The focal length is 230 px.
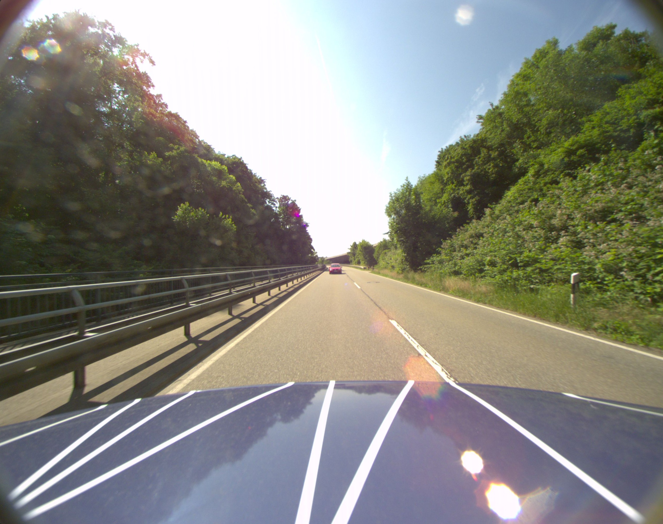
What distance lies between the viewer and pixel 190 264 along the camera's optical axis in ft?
66.5

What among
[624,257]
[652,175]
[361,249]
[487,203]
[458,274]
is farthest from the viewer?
[361,249]

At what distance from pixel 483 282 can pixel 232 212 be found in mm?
29852

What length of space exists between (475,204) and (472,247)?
14.6 ft

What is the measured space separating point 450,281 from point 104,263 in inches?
828

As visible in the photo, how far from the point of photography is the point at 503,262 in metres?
9.60

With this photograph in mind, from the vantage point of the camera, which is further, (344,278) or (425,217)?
(344,278)

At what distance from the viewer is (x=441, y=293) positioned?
12.1m

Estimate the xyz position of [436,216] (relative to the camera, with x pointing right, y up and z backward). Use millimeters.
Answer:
(8427, 3927, -18893)

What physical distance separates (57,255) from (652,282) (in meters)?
23.9

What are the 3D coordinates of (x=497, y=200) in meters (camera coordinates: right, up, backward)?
(11.51, 4.42, -16.23)

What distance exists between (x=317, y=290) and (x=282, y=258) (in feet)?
122

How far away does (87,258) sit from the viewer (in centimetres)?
1454

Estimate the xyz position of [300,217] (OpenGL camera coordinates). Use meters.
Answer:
(-8.06, 11.69, -57.88)

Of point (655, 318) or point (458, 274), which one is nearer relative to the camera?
point (655, 318)

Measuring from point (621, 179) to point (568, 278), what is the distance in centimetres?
526

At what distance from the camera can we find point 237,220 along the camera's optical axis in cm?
2901

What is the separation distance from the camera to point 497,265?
10543mm

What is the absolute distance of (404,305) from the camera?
8773 mm

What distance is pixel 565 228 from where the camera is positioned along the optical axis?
882 centimetres

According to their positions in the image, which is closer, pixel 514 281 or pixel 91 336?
pixel 91 336

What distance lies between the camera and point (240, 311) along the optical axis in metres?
7.84

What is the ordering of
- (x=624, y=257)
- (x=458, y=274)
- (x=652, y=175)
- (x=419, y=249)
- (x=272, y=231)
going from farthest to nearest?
(x=272, y=231) > (x=419, y=249) > (x=458, y=274) > (x=652, y=175) > (x=624, y=257)
